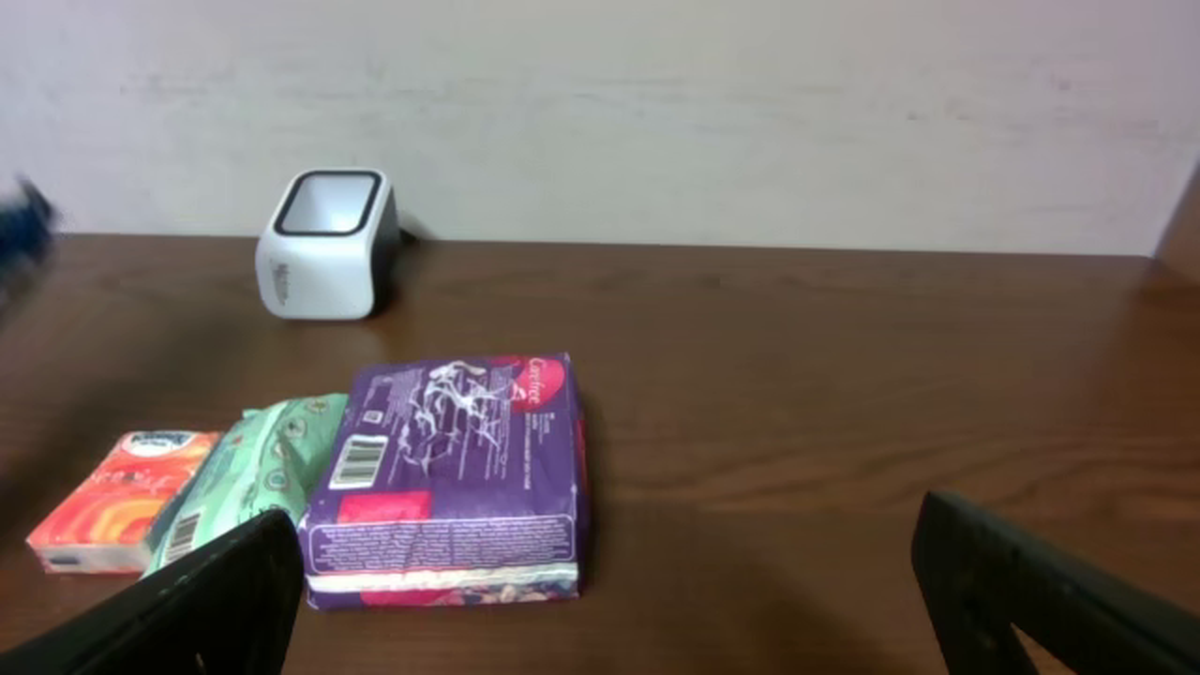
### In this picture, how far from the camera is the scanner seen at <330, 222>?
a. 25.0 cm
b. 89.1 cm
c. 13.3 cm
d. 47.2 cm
d

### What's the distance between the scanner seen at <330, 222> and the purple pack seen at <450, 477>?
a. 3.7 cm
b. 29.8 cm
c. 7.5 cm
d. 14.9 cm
b

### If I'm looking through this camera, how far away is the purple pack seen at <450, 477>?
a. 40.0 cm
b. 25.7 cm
b

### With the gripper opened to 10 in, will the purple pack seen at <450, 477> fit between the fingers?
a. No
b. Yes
b

